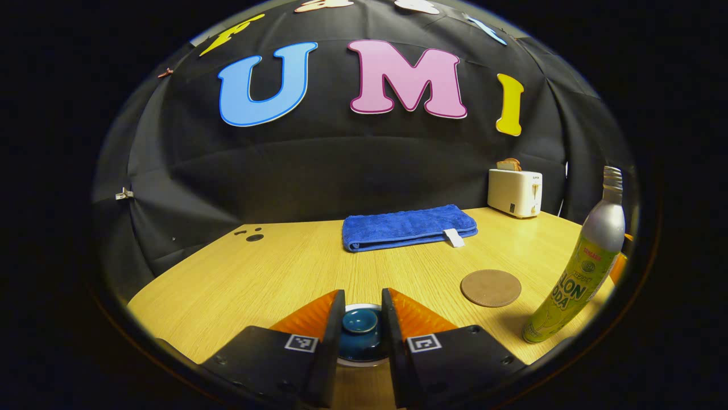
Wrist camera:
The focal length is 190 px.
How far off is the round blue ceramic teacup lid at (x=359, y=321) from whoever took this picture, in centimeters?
10.1 cm.
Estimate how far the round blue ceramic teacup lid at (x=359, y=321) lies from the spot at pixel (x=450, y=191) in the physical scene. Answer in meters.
0.589 m.
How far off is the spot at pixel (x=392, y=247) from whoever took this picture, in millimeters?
377 mm.
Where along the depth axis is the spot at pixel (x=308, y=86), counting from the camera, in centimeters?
36.9 cm.
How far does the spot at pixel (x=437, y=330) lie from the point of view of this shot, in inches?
2.8 in.
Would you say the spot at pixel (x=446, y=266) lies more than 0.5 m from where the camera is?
Nope.
